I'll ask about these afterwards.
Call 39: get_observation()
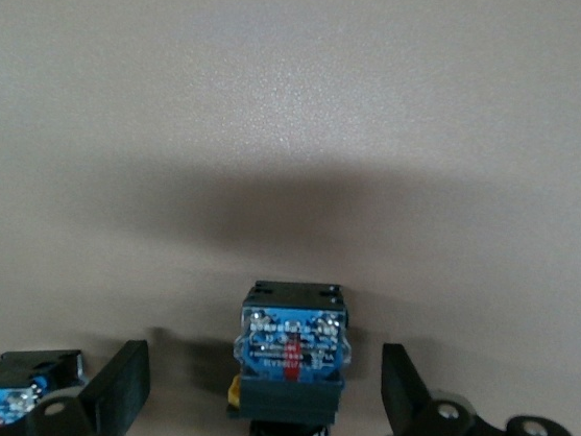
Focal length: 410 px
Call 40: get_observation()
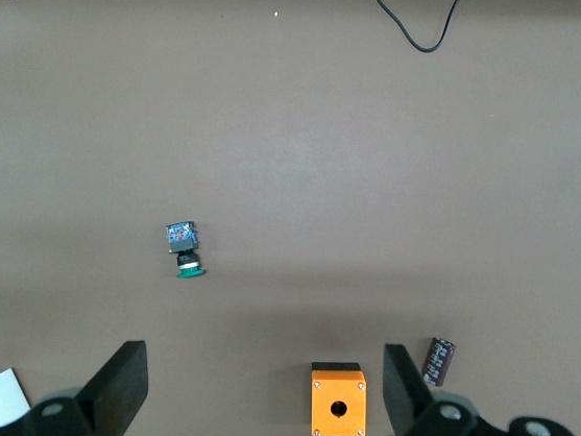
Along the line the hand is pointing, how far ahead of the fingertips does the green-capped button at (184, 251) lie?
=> roughly 41.3 cm
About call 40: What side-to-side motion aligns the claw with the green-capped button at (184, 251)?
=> left 14.5 cm
